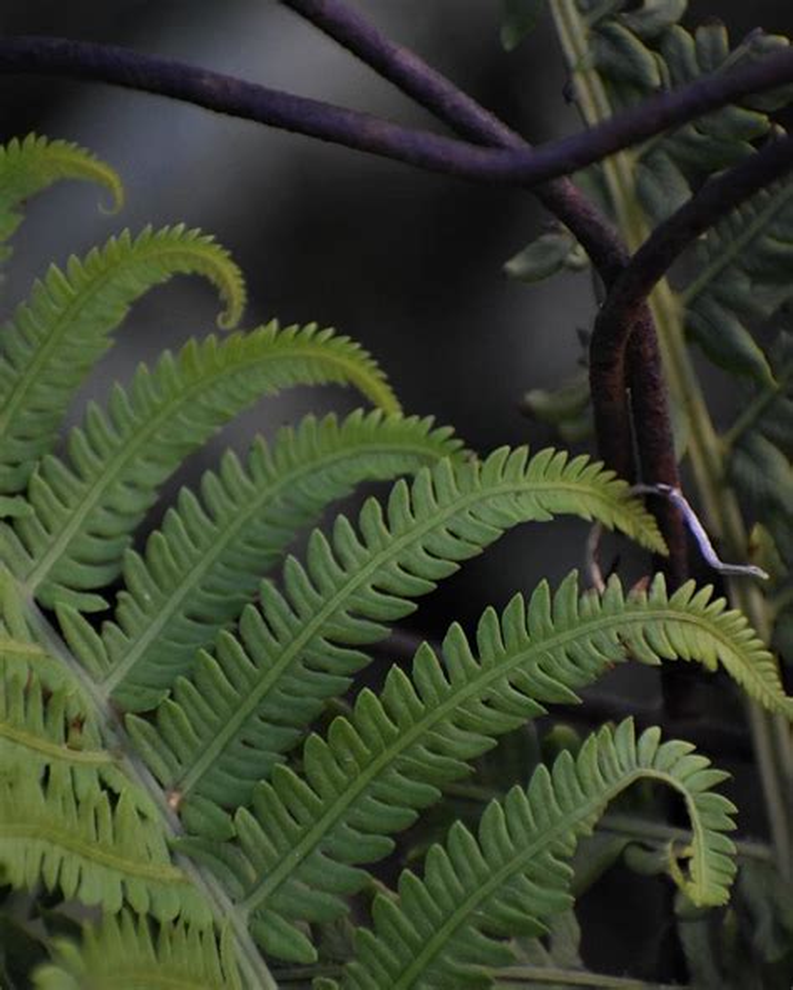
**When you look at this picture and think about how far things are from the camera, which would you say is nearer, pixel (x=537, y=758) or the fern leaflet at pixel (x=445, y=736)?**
The fern leaflet at pixel (x=445, y=736).

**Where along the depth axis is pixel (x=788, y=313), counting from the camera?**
Around 40.9 cm.

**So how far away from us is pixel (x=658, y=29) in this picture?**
Around 40.5 cm.

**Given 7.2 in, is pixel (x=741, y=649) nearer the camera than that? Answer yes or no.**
No.

